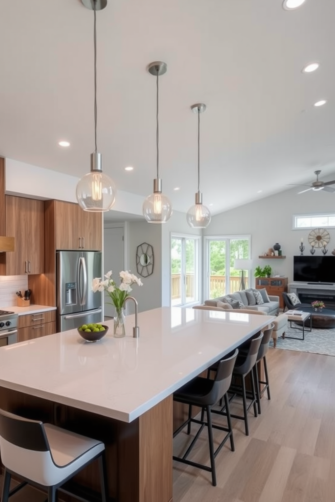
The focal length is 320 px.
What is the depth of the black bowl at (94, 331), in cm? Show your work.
Endpoints: (77, 330), (108, 329)
Actual span ≈ 22.3 cm
Apparent span = √((108 − 77)² + (330 − 329)²) = 31 px
Depth = focal length × actual span / apparent span = 320 × 22.3 / 31 = 230.2 cm
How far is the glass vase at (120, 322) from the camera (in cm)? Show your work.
Endpoints: (119, 308), (119, 337)
Actual span ≈ 23.2 cm
Apparent span = 337 − 308 = 29 px
Depth = focal length × actual span / apparent span = 320 × 23.2 / 29 = 256.0 cm
